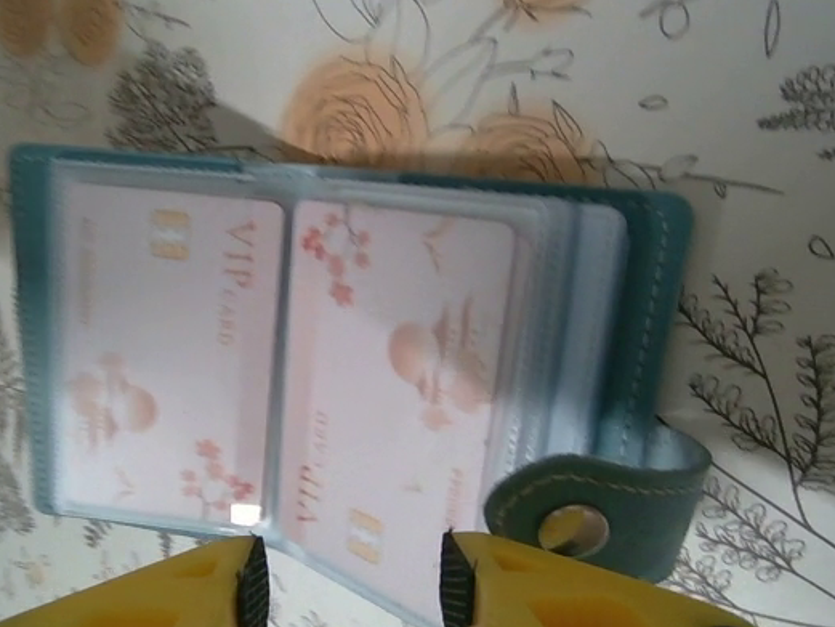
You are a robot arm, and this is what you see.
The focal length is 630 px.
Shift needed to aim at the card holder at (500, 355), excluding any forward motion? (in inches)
Move the gripper 1.1 inches to the right and 0.6 inches up.
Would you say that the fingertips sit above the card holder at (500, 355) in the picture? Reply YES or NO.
NO.
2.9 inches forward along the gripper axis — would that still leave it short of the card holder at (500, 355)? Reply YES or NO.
NO
